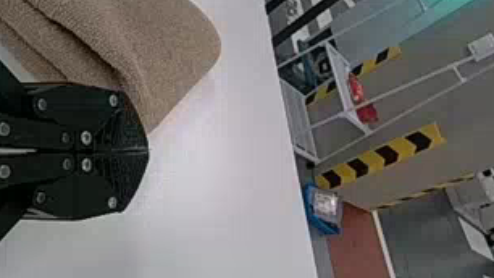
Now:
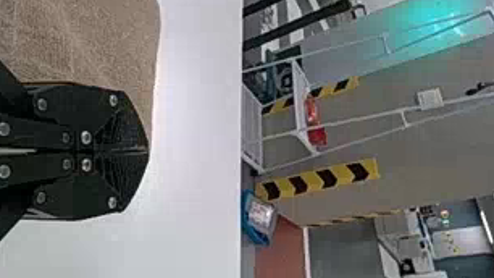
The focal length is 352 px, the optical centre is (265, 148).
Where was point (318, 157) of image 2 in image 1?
[373, 135]
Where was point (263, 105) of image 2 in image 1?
[306, 95]
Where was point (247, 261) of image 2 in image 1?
[321, 253]
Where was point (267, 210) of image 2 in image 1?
[331, 199]
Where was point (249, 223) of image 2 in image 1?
[316, 216]
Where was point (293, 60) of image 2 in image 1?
[325, 42]
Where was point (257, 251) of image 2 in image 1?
[329, 242]
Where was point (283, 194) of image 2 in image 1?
[344, 180]
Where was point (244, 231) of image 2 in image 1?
[312, 225]
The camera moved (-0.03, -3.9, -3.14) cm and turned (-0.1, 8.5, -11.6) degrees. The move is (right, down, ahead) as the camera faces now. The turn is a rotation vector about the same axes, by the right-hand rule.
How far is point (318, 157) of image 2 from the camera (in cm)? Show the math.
Same point in image 1: (373, 135)
Lens distortion: small
With the camera's turn undone = (373, 135) rotated by (0.1, -8.5, 11.6) degrees = (319, 151)
Shift in y = 151 - 157 = -6 px, too small to triangulate
Estimated depth ≈ 218.2 cm
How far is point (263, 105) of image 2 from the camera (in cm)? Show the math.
Same point in image 1: (306, 95)
Lens distortion: small
With the camera's turn undone = (306, 95) rotated by (0.1, -8.5, 11.6) degrees = (264, 99)
Shift in y = 99 - 105 = -6 px, too small to triangulate
Estimated depth ≈ 258.3 cm
